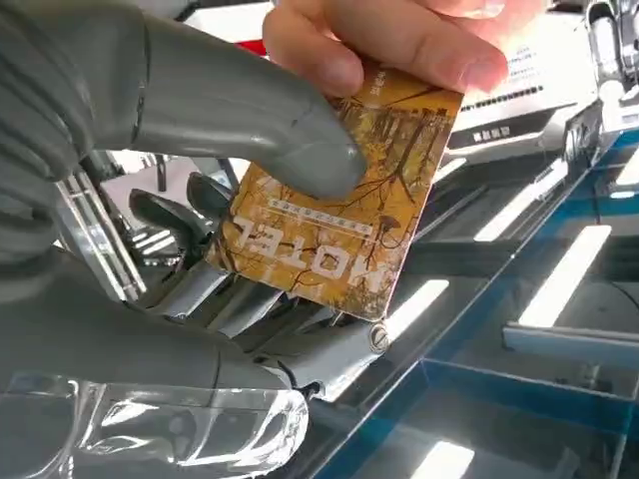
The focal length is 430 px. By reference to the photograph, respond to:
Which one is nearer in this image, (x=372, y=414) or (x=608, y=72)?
(x=608, y=72)

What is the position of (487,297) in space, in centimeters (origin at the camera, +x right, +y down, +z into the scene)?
(116.0, 40.3, 288.4)

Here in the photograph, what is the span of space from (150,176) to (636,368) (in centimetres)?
231.0

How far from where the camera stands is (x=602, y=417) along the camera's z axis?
1.884 metres

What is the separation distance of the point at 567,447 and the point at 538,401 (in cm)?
27.4

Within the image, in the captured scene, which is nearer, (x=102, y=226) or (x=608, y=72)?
(x=608, y=72)

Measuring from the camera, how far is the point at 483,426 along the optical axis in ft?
7.011

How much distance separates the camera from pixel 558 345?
227.1 centimetres

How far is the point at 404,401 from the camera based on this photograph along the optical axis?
8.019ft

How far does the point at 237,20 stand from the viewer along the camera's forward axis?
130.33 inches

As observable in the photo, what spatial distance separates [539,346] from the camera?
7.768ft

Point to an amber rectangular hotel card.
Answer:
(339,205)

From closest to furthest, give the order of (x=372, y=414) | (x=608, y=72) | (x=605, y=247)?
(x=608, y=72) < (x=372, y=414) < (x=605, y=247)

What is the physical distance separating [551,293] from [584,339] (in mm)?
618

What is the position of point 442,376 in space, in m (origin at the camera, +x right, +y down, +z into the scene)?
(0.729, 0.811, 2.487)

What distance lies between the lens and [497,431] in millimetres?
2079

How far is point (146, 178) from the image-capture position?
4.823 feet

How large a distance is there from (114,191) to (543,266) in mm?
3106
